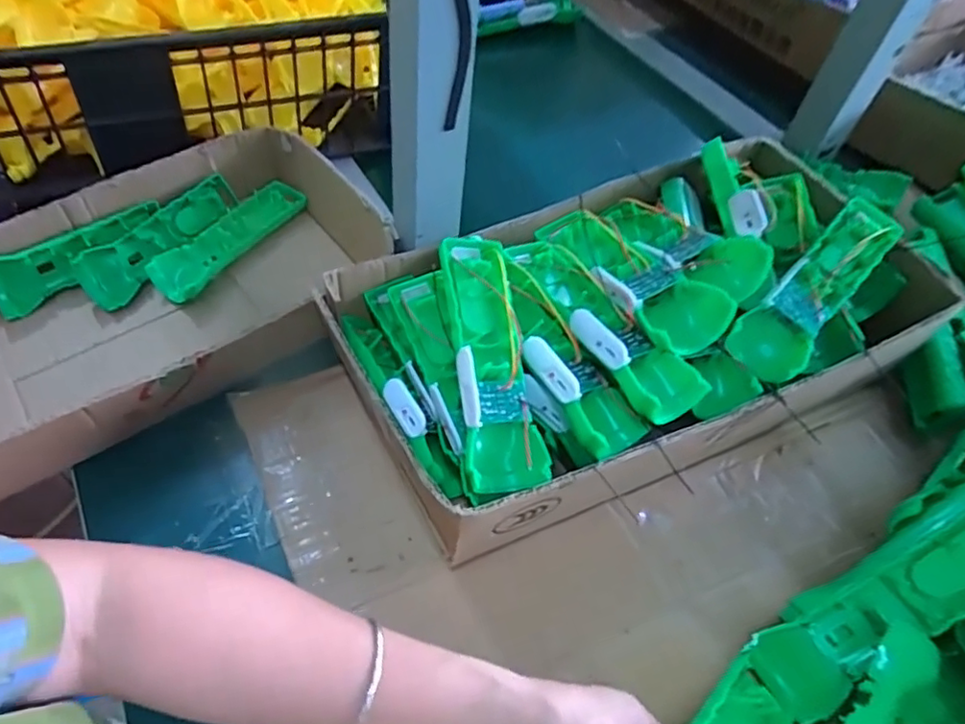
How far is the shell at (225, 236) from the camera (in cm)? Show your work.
Opposite edges: (157, 289), (302, 194)
Actual span ≈ 16.1 cm
Apparent span = √((302 - 157)² + (289 - 194)²) = 173 px
Focal length ≈ 620 px
Distance = focal length × actual span / apparent span = 620 × 16.1 / 173 = 57.7 cm
